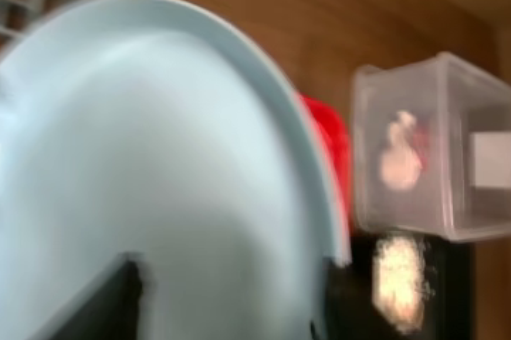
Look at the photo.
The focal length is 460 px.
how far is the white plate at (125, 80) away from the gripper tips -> About 0.117 meters
